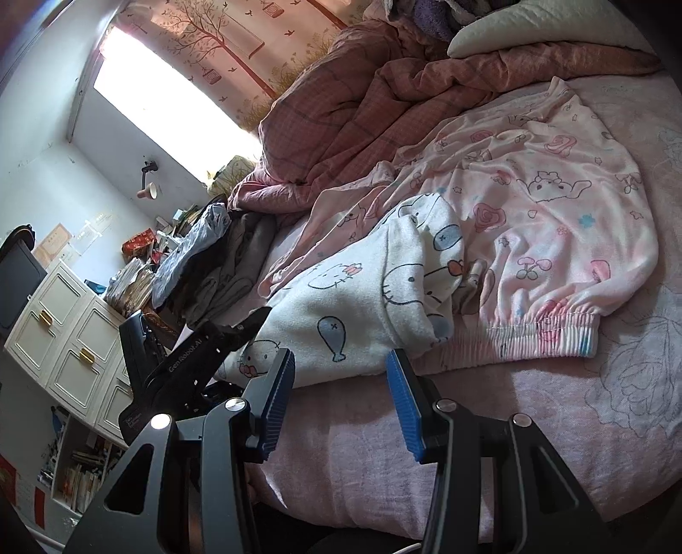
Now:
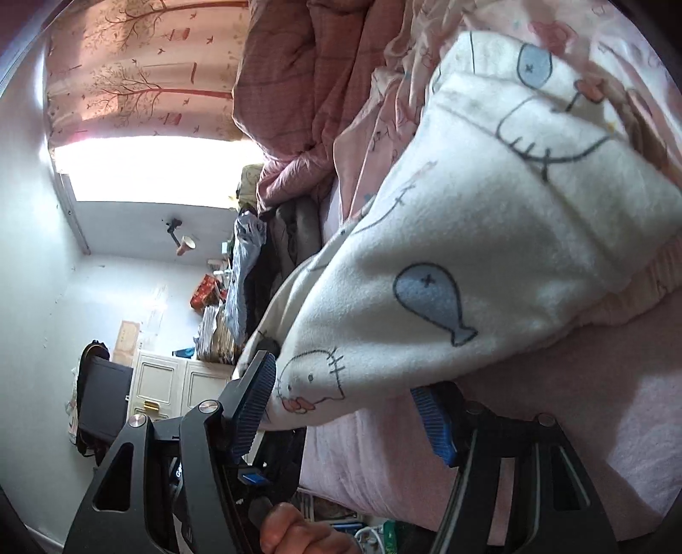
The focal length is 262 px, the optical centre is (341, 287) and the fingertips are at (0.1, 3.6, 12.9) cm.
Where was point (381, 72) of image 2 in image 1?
[383, 166]
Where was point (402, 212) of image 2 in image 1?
[335, 291]
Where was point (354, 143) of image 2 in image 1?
[334, 201]
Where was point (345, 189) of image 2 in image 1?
[306, 232]
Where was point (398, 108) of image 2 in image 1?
[374, 204]
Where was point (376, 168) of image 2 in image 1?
[335, 239]
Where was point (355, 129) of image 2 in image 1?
[341, 192]
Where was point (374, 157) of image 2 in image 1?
[338, 231]
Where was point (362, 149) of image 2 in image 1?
[336, 211]
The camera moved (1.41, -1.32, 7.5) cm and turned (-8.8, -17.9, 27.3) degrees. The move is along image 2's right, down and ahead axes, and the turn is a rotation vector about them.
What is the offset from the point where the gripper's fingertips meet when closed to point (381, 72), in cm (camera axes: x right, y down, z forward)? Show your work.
Same point in image 1: (383, 166)
Lens distortion: too large to triangulate
Depth ≈ 19.8 cm
Right of the camera ≈ 4.1 cm
Down from the camera ≈ -22.0 cm
From the fingertips = (right, down, depth) - fingertips = (4.1, -22.0, 19.8) - (0.1, 3.6, 12.9) = (4.0, -25.6, 6.9) cm
Would closing now pinch that exact spot? no
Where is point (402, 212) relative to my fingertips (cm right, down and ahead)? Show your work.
Same point in image 1: (335, 291)
Lens distortion: too large to triangulate
Depth ≈ 8.4 cm
Right of the camera ≈ 2.1 cm
Down from the camera ≈ -2.5 cm
From the fingertips = (right, down, depth) - fingertips = (2.1, -2.5, 8.4) - (0.1, 3.6, 12.9) = (2.0, -6.1, -4.5) cm
Would closing now pinch that exact spot? no
